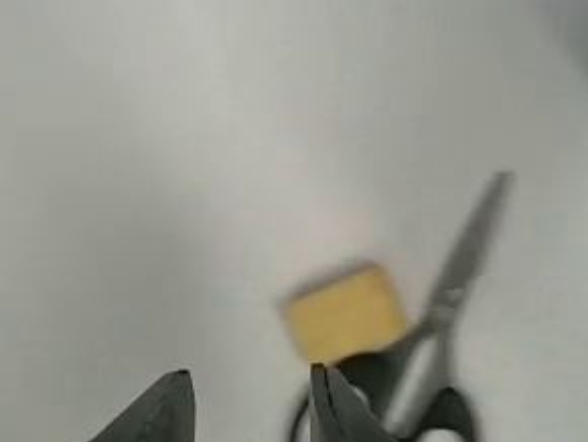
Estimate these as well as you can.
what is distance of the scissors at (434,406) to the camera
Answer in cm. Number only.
25.0
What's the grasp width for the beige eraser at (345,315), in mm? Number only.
34
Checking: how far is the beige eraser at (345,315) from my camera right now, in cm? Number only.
25.1
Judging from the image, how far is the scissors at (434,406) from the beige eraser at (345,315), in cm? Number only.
4.0
